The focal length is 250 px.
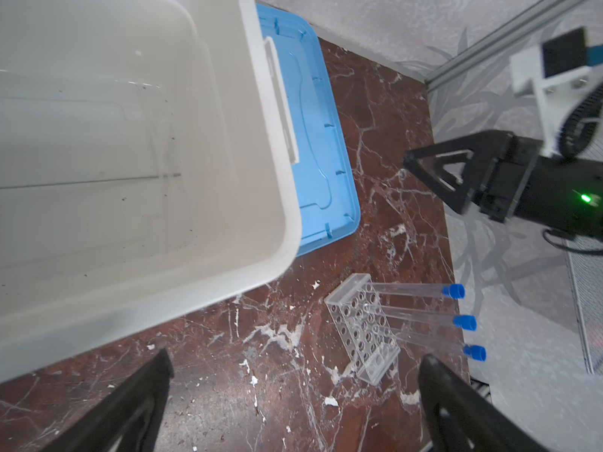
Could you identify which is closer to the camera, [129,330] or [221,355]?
[129,330]

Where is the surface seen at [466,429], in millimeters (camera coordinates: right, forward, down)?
(45, 70, 52)

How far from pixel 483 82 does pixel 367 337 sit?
608mm

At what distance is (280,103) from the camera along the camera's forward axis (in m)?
0.194

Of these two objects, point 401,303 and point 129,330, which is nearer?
point 129,330

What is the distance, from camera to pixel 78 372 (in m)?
0.224

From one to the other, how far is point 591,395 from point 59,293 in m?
0.845

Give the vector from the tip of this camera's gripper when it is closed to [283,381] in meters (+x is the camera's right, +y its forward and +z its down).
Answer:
(-0.020, 0.241, 0.142)

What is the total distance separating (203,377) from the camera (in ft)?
0.922

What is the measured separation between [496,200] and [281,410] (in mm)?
327

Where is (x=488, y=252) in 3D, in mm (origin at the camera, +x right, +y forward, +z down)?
(442, 616, 58)

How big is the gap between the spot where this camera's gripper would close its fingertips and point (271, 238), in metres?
0.080

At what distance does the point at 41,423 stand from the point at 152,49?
319 mm

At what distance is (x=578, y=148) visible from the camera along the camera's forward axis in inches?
8.19

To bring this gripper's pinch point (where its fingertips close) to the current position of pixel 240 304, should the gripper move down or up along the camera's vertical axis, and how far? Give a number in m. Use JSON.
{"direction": "down", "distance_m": 0.041}

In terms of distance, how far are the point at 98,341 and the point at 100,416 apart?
52 millimetres

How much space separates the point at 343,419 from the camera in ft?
1.251

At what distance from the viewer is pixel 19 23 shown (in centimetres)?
18.1

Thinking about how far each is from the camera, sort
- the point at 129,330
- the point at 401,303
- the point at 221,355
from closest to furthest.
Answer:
the point at 129,330, the point at 221,355, the point at 401,303

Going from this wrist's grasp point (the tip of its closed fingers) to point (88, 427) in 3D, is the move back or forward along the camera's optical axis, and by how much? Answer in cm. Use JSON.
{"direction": "back", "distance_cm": 3.3}

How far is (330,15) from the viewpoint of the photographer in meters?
0.462

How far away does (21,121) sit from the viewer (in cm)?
21.7

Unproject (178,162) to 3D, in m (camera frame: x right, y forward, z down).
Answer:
(-0.142, 0.289, -0.068)

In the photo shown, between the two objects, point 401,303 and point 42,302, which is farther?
point 401,303

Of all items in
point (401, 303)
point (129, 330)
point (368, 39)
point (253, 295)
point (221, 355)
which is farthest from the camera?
point (368, 39)

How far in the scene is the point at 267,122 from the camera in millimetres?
160

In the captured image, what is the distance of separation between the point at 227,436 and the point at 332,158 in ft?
1.255
